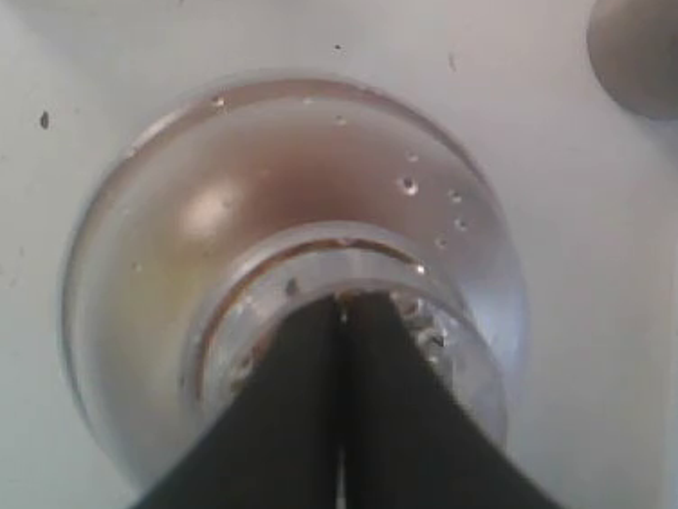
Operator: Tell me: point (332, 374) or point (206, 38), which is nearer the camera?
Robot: Point (332, 374).
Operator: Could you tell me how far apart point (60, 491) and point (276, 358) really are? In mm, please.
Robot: 239 mm.
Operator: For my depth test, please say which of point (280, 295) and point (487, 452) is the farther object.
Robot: Point (280, 295).
